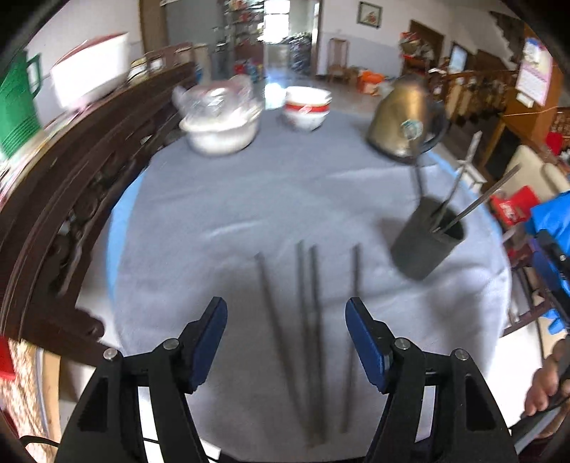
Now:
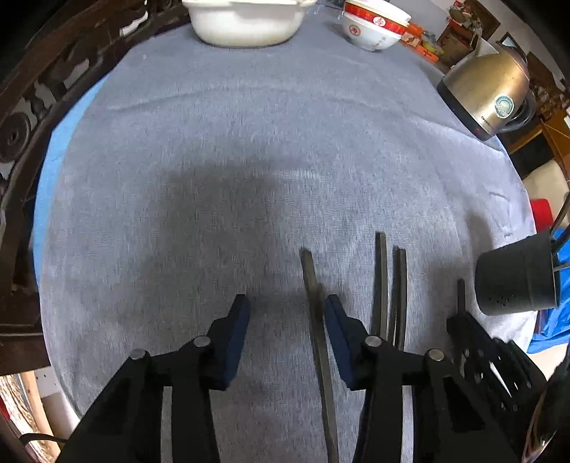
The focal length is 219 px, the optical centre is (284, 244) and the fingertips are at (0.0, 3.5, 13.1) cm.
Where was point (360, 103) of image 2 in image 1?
[293, 177]
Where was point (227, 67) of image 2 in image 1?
[212, 172]
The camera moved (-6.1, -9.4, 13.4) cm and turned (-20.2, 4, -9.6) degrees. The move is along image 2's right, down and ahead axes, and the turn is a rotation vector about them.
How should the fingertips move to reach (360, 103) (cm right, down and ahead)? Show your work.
Match in image 1: (293, 177)
Lens distortion: too large to triangulate
Depth by eye ~ 19.1 cm
Right of the camera ~ 8.2 cm
Down from the camera ~ -15.3 cm
From the fingertips = (right, down, depth) - fingertips = (8.2, -15.3, 19.1) - (0.0, 3.5, 13.1) = (8.2, -18.8, 6.0) cm
Would the fingertips close on that exact spot? no
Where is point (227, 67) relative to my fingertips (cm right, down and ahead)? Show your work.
Match in image 1: (212, 172)
Lens distortion: too large to triangulate
Depth by eye ~ 17.5 cm
Right of the camera ~ -6.3 cm
Down from the camera ~ -19.3 cm
From the fingertips = (right, down, depth) - fingertips = (-6.3, -19.3, 17.5) - (0.0, 3.5, 13.1) = (-6.3, -22.8, 4.4) cm
Would the fingertips close on that exact spot? no
